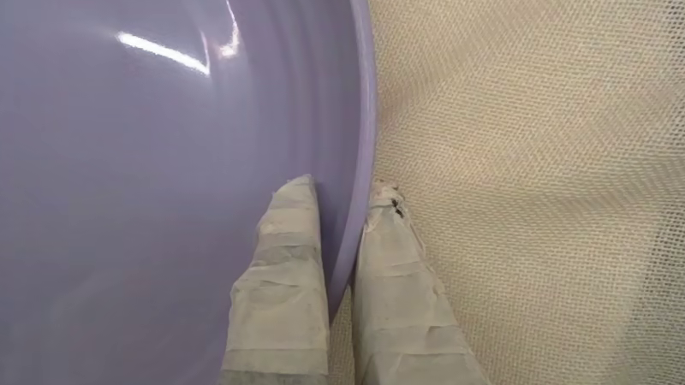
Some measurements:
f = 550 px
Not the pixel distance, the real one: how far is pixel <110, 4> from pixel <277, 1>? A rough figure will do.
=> Roughly 6 cm
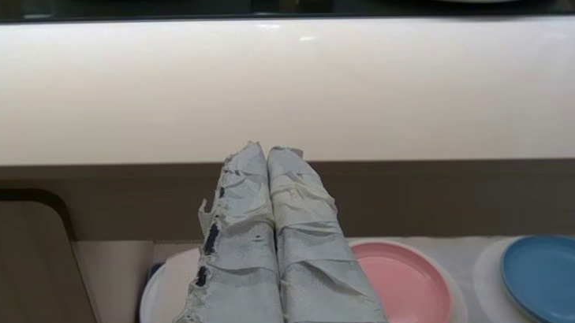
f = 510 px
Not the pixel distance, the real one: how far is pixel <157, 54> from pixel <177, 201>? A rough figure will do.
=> Roughly 19 cm
